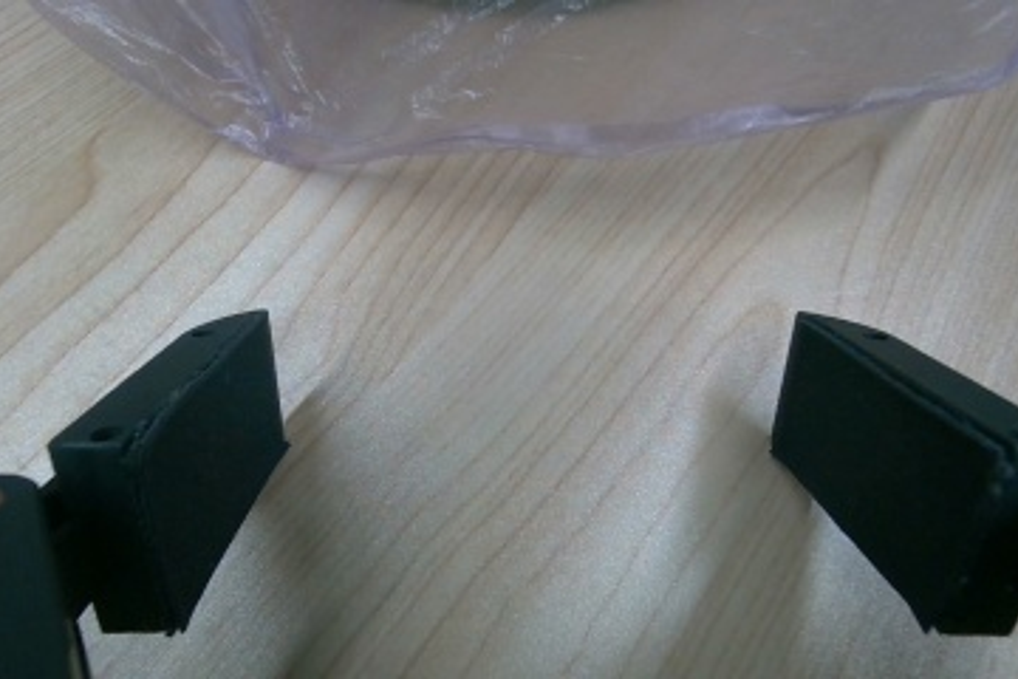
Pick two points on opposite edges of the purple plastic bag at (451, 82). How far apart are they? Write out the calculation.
True span ≈ 19.3 cm
Endpoints: (134, 82), (999, 82)
Span in the image = 999 − 134 = 865 px
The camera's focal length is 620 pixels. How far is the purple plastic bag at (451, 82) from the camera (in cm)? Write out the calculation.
Distance from the camera = focal length × true span ÷ span in the image = 620 × 19.3 ÷ 865 = 13.8 cm
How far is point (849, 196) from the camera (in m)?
0.123
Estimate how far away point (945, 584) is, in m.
0.063
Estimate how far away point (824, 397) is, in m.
0.080
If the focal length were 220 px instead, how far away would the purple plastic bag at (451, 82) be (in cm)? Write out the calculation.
Distance from the camera = focal length × true span ÷ span in the image = 220 × 19.3 ÷ 865 = 4.9 cm
